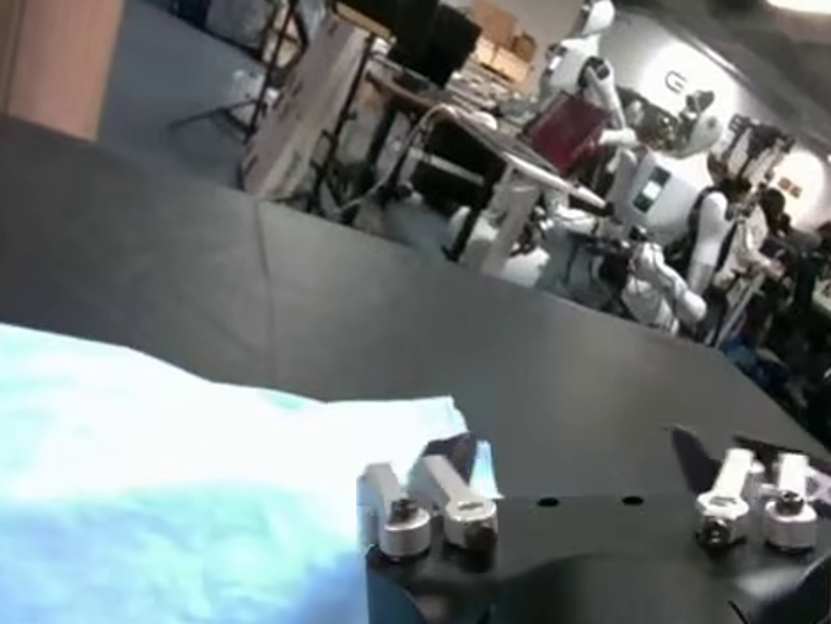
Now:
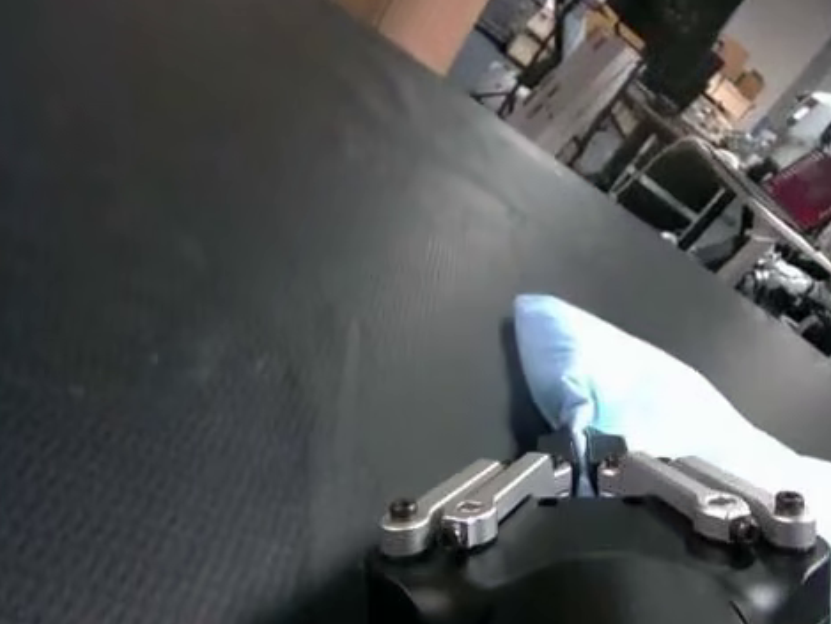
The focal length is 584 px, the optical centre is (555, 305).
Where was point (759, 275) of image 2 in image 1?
[543, 225]
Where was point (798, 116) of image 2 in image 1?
[553, 66]
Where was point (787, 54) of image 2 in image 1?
[556, 12]
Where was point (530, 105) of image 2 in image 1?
[279, 108]
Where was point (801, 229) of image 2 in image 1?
[561, 171]
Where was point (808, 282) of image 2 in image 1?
[593, 220]
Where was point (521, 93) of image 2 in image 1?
[271, 96]
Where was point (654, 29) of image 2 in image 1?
[377, 3]
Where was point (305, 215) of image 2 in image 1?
out of view
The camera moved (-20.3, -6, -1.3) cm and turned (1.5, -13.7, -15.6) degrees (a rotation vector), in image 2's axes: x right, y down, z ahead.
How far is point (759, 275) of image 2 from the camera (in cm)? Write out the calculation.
In image 1: (543, 225)
Lens distortion: small
Corrected for the turn = (543, 225) rotated by (-1.5, 13.7, 15.6) degrees = (704, 257)
Shift in x = 704 - 759 = -55 px
Pixels from centre = 704 - 555 = 149 px
Depth = (focal length * move right - pixels from centre * move ahead) / shift = (584 * (-20.3) - 149 * (-1.3)) / (-55) = (-11855.2 - (-193.7)) / (-55) = -11661.5 / (-55) = 212.0 cm
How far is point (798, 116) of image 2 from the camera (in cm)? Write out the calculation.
In image 1: (553, 66)
Lens distortion: small
Corrected for the turn = (553, 66) rotated by (-1.5, 13.7, 15.6) degrees = (758, 102)
Shift in x = 758 - 798 = -40 px
Pixels from centre = 758 - 555 = 203 px
Depth = (focal length * move right - pixels from centre * move ahead) / shift = (584 * (-20.3) - 203 * (-1.3)) / (-40) = (-11855.2 - (-263.9)) / (-40) = -11591.3 / (-40) = 289.8 cm
